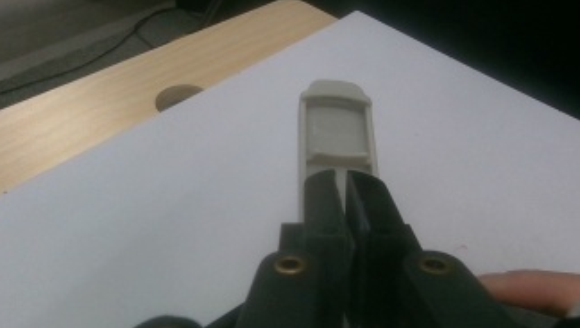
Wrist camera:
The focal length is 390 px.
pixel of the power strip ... not in view
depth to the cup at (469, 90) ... not in frame
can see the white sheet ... yes
